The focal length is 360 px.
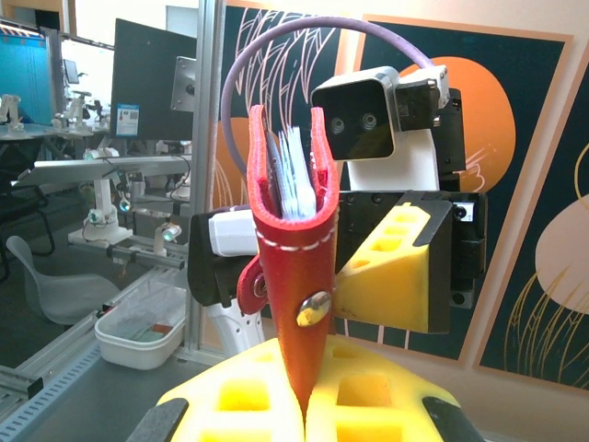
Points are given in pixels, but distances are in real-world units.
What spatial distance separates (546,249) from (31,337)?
232.2 centimetres

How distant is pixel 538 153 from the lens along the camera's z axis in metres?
0.616

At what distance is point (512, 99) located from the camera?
0.598 m

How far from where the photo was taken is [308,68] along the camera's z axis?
0.644 m

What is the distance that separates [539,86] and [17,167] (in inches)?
133.70

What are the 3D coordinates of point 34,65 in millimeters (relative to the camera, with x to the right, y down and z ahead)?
(-2454, -1502, 3401)

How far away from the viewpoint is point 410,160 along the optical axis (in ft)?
0.636

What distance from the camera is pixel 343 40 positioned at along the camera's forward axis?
2.037 feet

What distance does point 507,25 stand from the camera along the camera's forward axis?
1.867 feet

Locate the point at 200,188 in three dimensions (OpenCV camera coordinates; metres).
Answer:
(-0.189, -0.073, 0.731)

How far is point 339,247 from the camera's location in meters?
0.214

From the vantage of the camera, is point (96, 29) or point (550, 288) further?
point (96, 29)

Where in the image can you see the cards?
[294,176]

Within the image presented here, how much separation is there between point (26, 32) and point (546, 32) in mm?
4241

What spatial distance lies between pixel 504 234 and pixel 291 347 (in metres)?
0.712

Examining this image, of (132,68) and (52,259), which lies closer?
(132,68)

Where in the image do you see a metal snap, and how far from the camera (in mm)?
(313, 308), 68 mm

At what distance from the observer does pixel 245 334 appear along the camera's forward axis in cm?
48.9

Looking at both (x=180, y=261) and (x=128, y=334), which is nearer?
(x=128, y=334)
